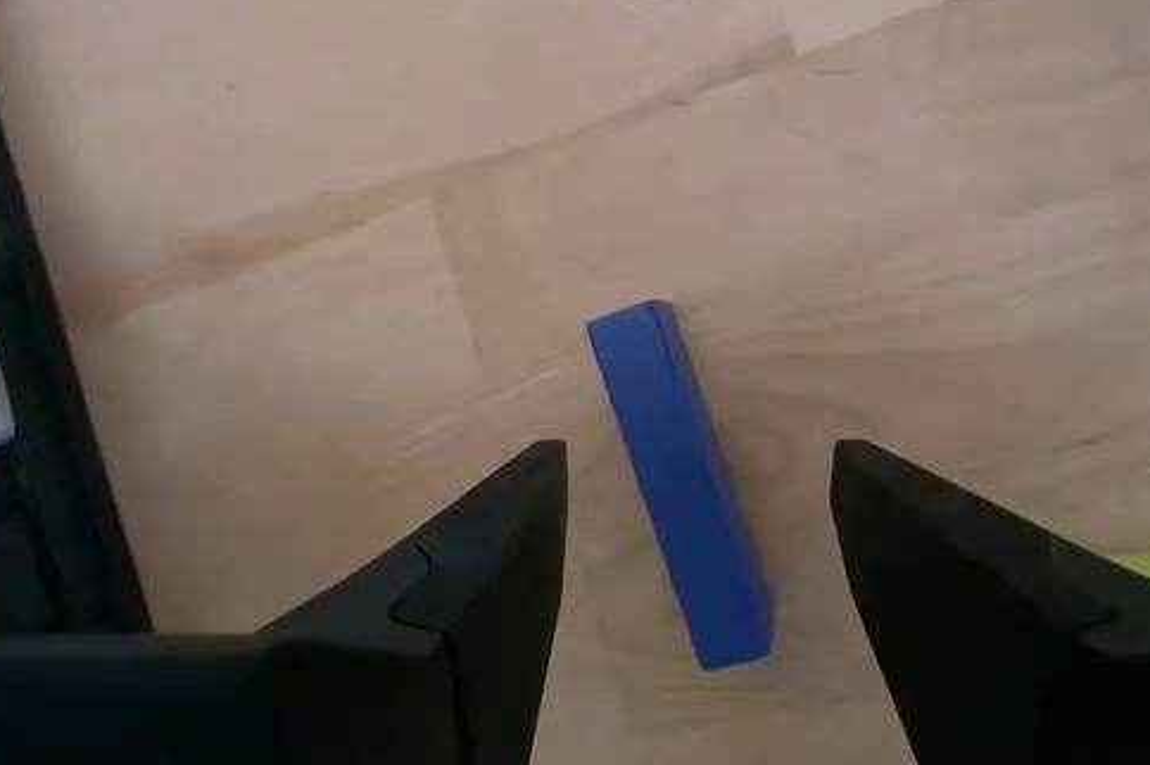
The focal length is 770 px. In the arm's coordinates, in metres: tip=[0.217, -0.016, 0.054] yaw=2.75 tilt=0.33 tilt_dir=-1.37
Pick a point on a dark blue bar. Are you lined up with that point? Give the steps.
Dark blue bar: at (683, 483)
Where the gripper would land: (723, 405)
Error right in the picture ≈ -0.008 m
Error up in the picture ≈ -0.013 m
Picture right, in the arm's axes = (cos(yaw), sin(yaw)) = (cos(2.75), sin(2.75)) = (-0.924, 0.382)
Picture up, in the arm's axes = (-sin(yaw), cos(yaw)) = (-0.382, -0.924)
Move = error right * picture right + error up * picture up = -0.008 * (-0.924, 0.382) + (-0.013) * (-0.382, -0.924) = (0.012, 0.009) m
New position = tip + move = (0.217, -0.016) + (0.012, 0.009) = (0.229, -0.007) m
Length of the move = sqrt(0.012^2 + 0.009^2) = 0.015 m
Lined up (within 0.02 m)? 0.015 < 0.02, so yes
